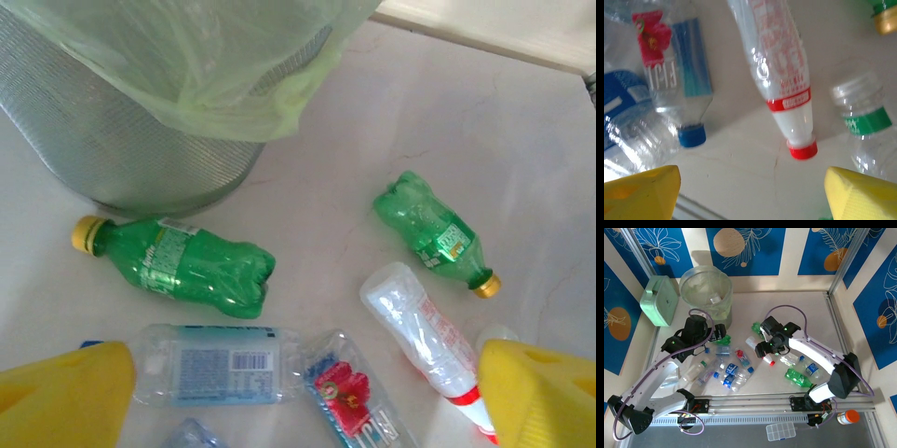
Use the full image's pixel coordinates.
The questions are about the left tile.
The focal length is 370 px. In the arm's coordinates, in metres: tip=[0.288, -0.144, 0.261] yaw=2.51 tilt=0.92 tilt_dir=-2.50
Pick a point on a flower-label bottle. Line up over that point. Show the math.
Flower-label bottle: at (354, 402)
Where the gripper would land: (208, 375)
Error right in the image ≈ 0.114 m
Error up in the image ≈ -0.019 m
Image right, in the arm's axes = (cos(yaw), sin(yaw)) = (cos(2.51), sin(2.51)) = (-0.807, 0.590)
Image up, in the arm's axes = (-sin(yaw), cos(yaw)) = (-0.590, -0.807)
Move = error right × image right + error up × image up = 0.114 × (-0.807, 0.590) + (-0.019) × (-0.590, -0.807) = (-0.081, 0.083) m
Target = tip + move = (0.288, -0.144) + (-0.081, 0.083) = (0.207, -0.061) m
Length of the move = √((-0.081)² + 0.083²) = 0.116 m
Already lined up (within 0.02 m)? 0.116 ≥ 0.02, so no
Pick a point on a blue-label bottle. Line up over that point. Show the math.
Blue-label bottle: at (209, 365)
Where the gripper would land: (208, 375)
Error right in the image ≈ 0.000 m
Error up in the image ≈ 0.006 m
Image right, in the arm's axes = (cos(yaw), sin(yaw)) = (cos(2.51), sin(2.51)) = (-0.807, 0.590)
Image up, in the arm's axes = (-sin(yaw), cos(yaw)) = (-0.590, -0.807)
Move = error right × image right + error up × image up = 0.000 × (-0.807, 0.590) + 0.006 × (-0.590, -0.807) = (-0.004, -0.005) m
Target = tip + move = (0.288, -0.144) + (-0.004, -0.005) = (0.284, -0.149) m
Length of the move = √((-0.004)² + (-0.005)²) = 0.006 m
Already lined up (within 0.02 m)? 0.006 < 0.02, so yes
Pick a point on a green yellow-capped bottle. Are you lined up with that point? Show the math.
Green yellow-capped bottle: at (178, 266)
Where the gripper would land: (208, 375)
Error right in the image ≈ -0.029 m
Error up in the image ≈ 0.075 m
Image right, in the arm's axes = (cos(yaw), sin(yaw)) = (cos(2.51), sin(2.51)) = (-0.807, 0.590)
Image up, in the arm's axes = (-sin(yaw), cos(yaw)) = (-0.590, -0.807)
Move = error right × image right + error up × image up = -0.029 × (-0.807, 0.590) + 0.075 × (-0.590, -0.807) = (-0.021, -0.078) m
Target = tip + move = (0.288, -0.144) + (-0.021, -0.078) = (0.267, -0.222) m
Length of the move = √((-0.021)² + (-0.078)²) = 0.081 m
Lined up (within 0.02 m)? 0.081 ≥ 0.02, so no
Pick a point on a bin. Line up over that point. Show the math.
Bin: at (122, 140)
Where the gripper would land: (208, 375)
Error right in the image ≈ -0.070 m
Error up in the image ≈ 0.119 m
Image right, in the arm's axes = (cos(yaw), sin(yaw)) = (cos(2.51), sin(2.51)) = (-0.807, 0.590)
Image up, in the arm's axes = (-sin(yaw), cos(yaw)) = (-0.590, -0.807)
Move = error right × image right + error up × image up = -0.070 × (-0.807, 0.590) + 0.119 × (-0.590, -0.807) = (-0.014, -0.137) m
Target = tip + move = (0.288, -0.144) + (-0.014, -0.137) = (0.274, -0.281) m
Length of the move = √((-0.014)² + (-0.137)²) = 0.138 m
Already lined up (within 0.02 m)? 0.138 ≥ 0.02, so no
